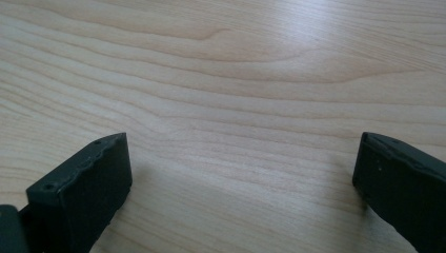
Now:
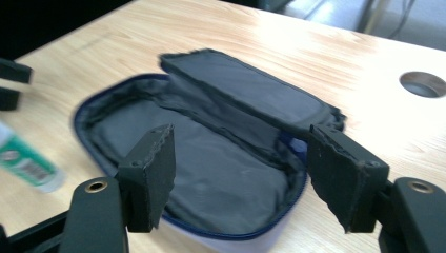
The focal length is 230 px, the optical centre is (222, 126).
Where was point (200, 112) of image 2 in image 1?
out of view
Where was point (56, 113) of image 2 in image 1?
out of view
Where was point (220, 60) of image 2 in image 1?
out of view
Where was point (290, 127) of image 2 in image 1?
out of view
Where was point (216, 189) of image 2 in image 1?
out of view
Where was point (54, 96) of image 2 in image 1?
out of view
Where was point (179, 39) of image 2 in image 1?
out of view
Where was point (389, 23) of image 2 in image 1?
out of view
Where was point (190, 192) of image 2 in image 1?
out of view
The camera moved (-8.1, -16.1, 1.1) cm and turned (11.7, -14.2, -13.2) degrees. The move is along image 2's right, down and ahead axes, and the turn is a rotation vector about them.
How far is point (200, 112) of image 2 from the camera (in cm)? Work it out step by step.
In image 1: out of view, so can't triangulate
Estimated depth ≈ 25.3 cm
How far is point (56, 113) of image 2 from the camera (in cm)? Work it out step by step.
In image 1: out of view, so can't triangulate
Estimated depth ≈ 29.6 cm
